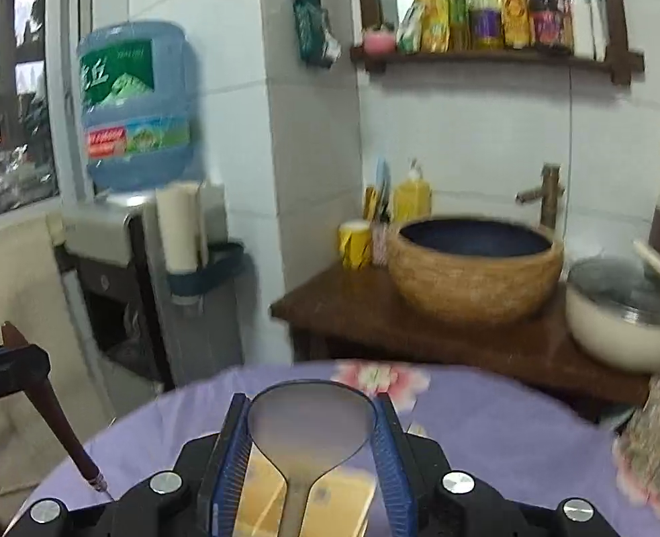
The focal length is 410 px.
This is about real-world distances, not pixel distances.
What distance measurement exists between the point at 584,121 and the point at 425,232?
0.51m

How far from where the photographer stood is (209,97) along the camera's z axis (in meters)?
0.89

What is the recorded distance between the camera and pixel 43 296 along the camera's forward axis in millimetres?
875

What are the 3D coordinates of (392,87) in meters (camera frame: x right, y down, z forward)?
(0.177, -0.506, 1.067)

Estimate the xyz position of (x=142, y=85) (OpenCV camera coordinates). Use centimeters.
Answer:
(-38.3, -38.8, 73.5)

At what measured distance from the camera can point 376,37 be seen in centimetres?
94.1

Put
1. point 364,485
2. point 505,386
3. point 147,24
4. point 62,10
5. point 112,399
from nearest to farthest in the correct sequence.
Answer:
point 364,485 < point 505,386 < point 147,24 < point 62,10 < point 112,399

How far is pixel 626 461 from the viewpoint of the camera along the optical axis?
0.38 m

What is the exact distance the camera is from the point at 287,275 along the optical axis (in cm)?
95.8

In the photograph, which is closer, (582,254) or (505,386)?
(505,386)

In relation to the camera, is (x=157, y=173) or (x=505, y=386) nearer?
(x=505, y=386)

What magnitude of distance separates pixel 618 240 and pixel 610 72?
1.376ft

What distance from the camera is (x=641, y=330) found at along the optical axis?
50.0 centimetres

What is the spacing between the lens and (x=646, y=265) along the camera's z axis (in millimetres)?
666

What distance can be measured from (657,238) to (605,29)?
1.630ft

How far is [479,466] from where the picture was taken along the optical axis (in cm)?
42.8

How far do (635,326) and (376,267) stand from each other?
678 mm

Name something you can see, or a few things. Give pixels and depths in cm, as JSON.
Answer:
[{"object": "woven basin", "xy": [474, 266], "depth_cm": 67.7}, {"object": "grey flat scoop spoon", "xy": [301, 441], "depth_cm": 10.5}, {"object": "purple flowered table", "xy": [509, 447], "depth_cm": 44.9}, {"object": "white pan", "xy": [637, 320], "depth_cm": 50.5}]
